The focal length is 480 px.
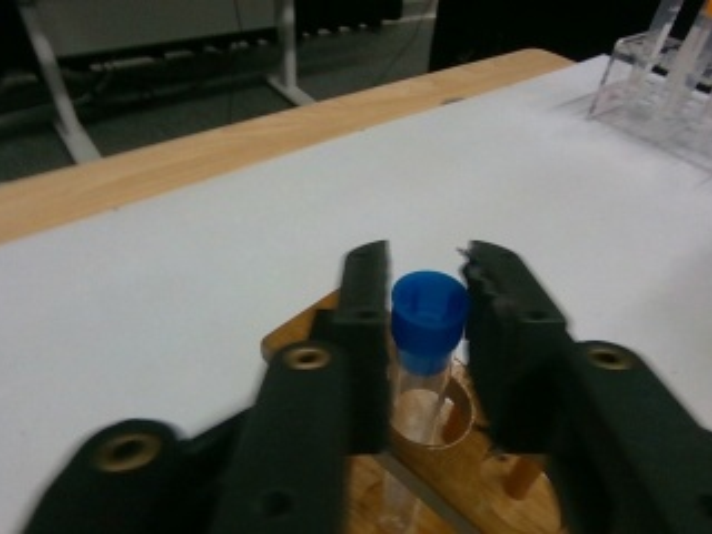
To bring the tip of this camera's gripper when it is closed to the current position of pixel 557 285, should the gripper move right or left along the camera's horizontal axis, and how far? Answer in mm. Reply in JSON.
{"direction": "right", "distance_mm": 105}

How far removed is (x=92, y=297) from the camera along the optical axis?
25.8 centimetres

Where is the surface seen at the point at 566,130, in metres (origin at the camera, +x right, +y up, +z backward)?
(0.195, 0.127, -0.436)

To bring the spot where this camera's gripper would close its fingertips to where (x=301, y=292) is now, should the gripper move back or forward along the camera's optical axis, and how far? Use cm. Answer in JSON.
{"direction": "forward", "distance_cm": 15.5}

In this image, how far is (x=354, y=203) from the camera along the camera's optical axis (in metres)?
0.33

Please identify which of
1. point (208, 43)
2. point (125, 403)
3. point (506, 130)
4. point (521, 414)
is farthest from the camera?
point (208, 43)

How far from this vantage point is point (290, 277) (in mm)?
276

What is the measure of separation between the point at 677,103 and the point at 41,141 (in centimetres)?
166.6

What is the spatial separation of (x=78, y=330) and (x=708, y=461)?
10.17 inches

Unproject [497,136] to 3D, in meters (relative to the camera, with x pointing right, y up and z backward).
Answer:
(0.124, 0.114, -0.417)

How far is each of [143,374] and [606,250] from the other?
282mm

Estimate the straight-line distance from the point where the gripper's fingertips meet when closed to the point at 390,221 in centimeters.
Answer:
21.0

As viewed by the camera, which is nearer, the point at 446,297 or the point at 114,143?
the point at 446,297

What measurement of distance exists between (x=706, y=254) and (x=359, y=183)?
24.3 centimetres

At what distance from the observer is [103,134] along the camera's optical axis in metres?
1.55

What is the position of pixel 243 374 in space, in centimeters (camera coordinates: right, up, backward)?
(-5.2, -5.0, -22.8)

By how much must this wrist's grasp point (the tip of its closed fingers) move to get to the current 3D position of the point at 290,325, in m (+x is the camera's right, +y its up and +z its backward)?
(-0.034, -0.008, -0.021)

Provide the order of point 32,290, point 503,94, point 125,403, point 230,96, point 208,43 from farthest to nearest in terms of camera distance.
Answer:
point 208,43 → point 230,96 → point 503,94 → point 32,290 → point 125,403

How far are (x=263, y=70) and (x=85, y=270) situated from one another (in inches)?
75.48

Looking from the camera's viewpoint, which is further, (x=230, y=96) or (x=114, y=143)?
(x=230, y=96)

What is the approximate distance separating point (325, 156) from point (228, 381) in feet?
0.68

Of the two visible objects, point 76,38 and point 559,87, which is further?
point 76,38

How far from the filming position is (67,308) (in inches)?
9.91

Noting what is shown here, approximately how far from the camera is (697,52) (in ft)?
1.24

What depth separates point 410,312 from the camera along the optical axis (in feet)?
0.30

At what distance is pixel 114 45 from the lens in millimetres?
1476

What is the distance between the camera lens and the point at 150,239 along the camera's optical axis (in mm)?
294
